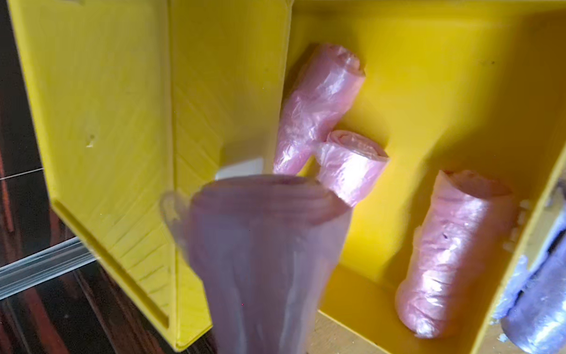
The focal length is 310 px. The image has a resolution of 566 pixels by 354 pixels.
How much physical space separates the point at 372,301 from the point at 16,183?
0.512m

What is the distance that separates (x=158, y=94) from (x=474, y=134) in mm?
178

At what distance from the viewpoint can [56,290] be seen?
0.528m

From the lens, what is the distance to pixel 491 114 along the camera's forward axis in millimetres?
191

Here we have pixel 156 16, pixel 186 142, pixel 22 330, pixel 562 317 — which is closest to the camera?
pixel 156 16

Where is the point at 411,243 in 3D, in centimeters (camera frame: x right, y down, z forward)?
(9.0, 4.5, 23.1)

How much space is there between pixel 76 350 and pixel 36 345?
0.200 feet

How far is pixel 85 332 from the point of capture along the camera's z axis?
0.513 m

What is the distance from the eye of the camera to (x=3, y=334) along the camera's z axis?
1.487 ft

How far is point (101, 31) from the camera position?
0.484 feet

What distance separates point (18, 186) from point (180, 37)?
1.591 ft

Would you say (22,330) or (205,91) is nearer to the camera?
(205,91)

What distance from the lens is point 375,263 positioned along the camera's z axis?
0.821 ft

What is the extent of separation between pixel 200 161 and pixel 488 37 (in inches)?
6.52

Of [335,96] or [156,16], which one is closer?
[156,16]

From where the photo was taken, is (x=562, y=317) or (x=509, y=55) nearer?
(x=509, y=55)

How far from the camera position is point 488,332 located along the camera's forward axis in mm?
290

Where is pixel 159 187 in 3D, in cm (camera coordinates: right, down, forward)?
(-6.3, 0.5, 15.2)

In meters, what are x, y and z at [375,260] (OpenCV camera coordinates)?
(0.071, 0.062, 0.250)

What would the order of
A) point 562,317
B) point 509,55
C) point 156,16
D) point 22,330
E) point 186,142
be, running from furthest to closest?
1. point 22,330
2. point 562,317
3. point 509,55
4. point 186,142
5. point 156,16

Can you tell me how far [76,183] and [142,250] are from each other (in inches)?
3.80

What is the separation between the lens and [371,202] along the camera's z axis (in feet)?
0.784

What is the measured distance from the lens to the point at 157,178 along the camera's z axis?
0.151m
